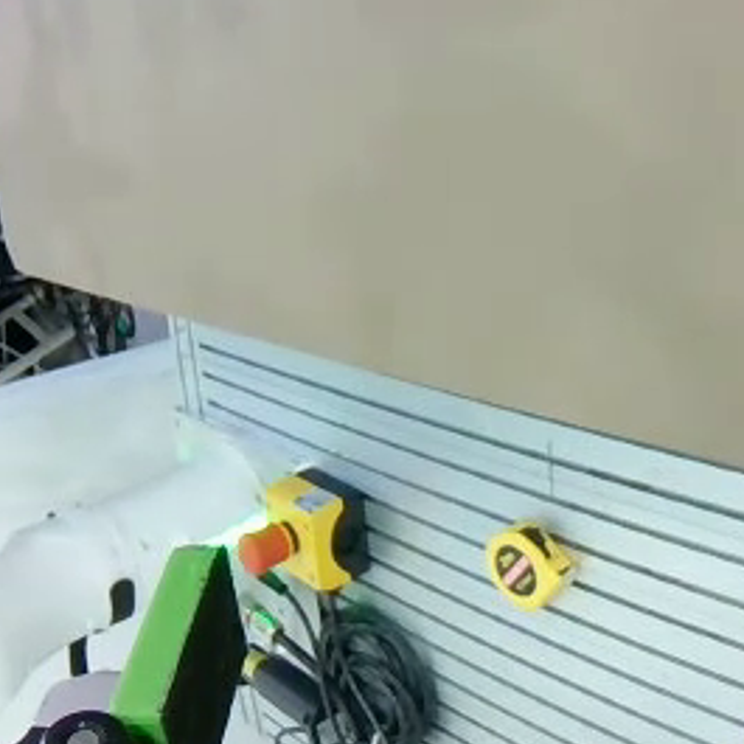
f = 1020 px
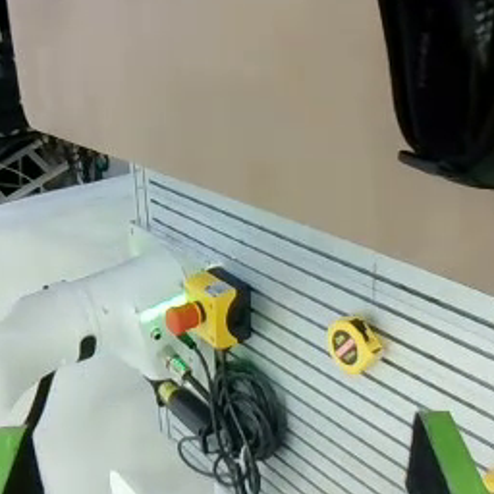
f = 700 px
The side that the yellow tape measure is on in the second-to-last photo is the right.
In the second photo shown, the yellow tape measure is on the right.
